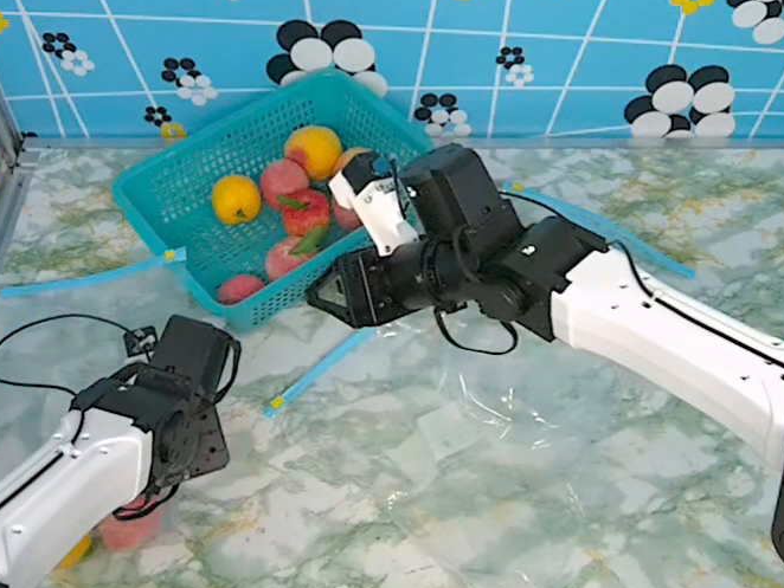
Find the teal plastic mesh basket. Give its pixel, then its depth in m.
(173, 193), 1.104 m
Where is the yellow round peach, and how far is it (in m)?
(237, 198), 1.102 m
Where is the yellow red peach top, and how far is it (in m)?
(313, 148), 1.142 m
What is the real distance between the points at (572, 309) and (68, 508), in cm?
34.8
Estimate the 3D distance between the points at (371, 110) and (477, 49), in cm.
16.4
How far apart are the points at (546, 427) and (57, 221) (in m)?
0.677
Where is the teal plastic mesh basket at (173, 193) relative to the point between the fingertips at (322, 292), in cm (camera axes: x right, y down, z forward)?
-20.4, -10.4, 27.3
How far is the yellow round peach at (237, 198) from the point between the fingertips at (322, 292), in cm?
31.3
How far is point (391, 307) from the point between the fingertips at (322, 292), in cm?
10.3
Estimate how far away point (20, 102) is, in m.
1.221
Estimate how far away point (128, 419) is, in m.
0.616
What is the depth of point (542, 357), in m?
1.004
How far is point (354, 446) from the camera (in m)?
0.945
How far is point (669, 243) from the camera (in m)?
1.118
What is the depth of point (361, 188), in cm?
75.7
